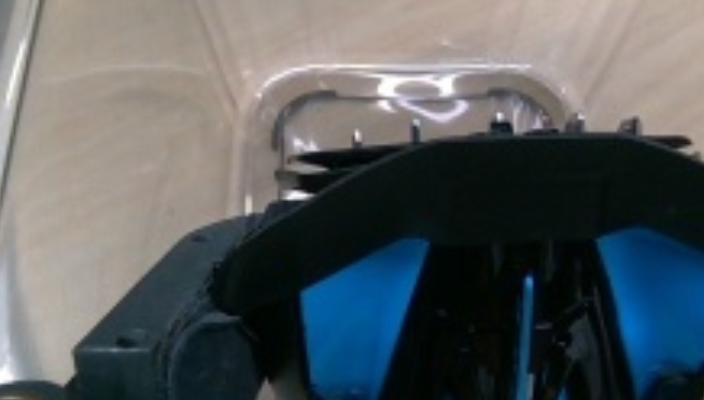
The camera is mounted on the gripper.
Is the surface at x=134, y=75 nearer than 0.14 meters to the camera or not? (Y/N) N
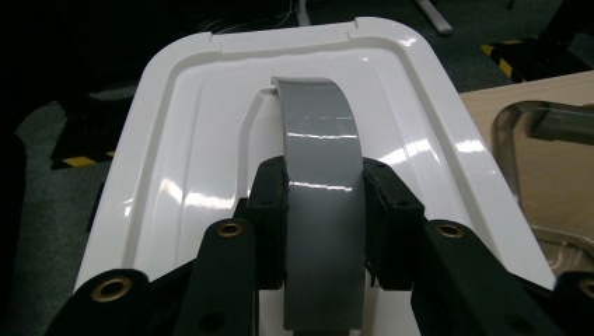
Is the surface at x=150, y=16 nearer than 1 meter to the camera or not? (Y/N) N
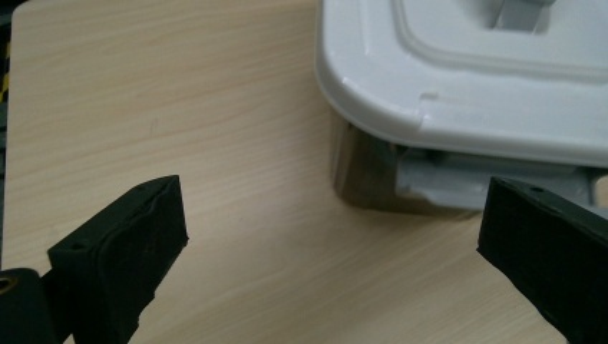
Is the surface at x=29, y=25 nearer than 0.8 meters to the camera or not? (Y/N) Y
